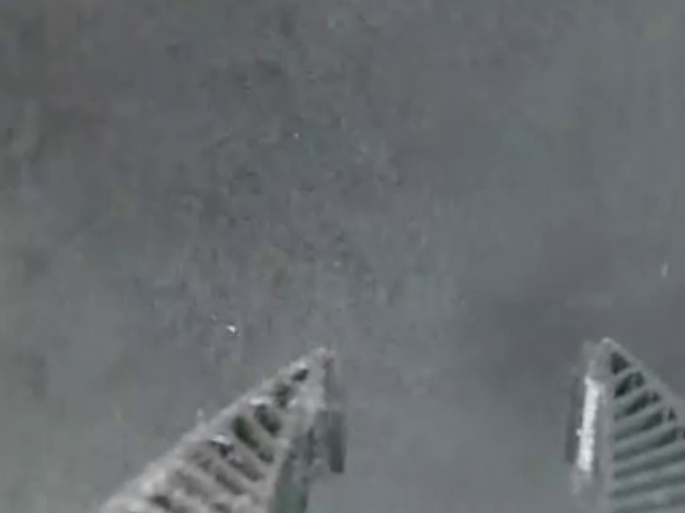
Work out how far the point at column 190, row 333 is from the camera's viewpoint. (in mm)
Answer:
184 millimetres
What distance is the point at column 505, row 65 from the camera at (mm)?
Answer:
194 millimetres
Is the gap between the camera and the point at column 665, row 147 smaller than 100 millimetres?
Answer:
No
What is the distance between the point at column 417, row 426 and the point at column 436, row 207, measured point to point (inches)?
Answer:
1.9 inches
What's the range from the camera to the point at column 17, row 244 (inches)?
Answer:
7.3 inches
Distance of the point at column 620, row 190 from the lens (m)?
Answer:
0.190 metres
